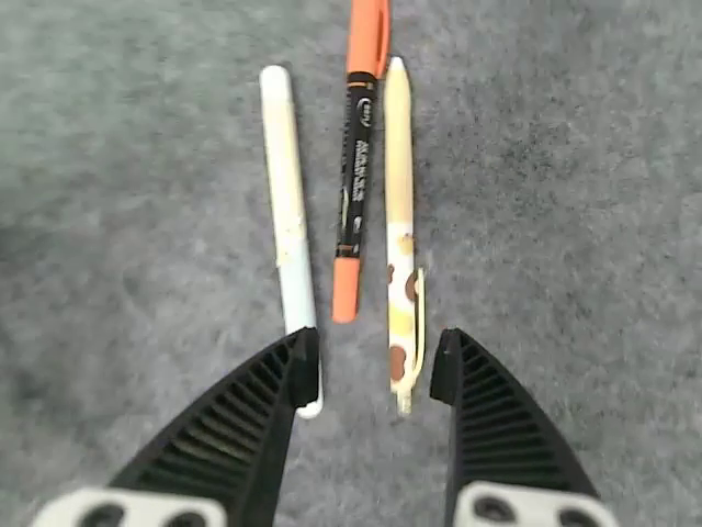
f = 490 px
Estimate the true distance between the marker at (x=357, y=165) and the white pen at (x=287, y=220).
about 3.8 cm
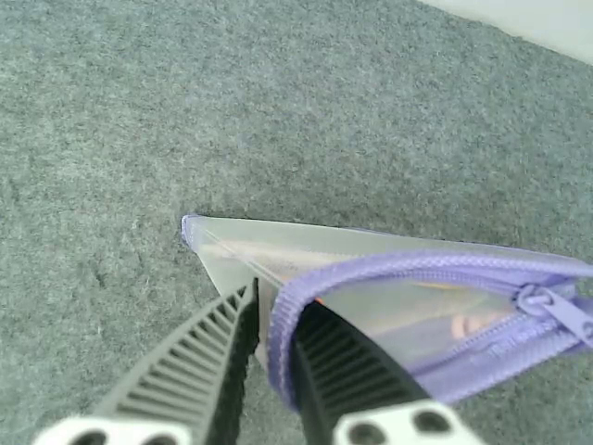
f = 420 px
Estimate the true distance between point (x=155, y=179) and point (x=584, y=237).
about 42.9 cm
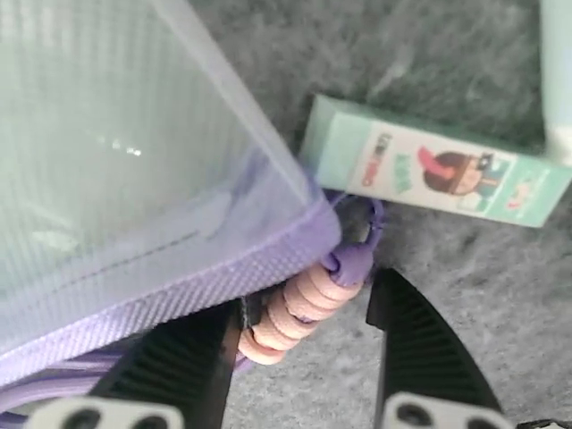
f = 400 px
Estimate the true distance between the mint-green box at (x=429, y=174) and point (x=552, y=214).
about 5.7 cm
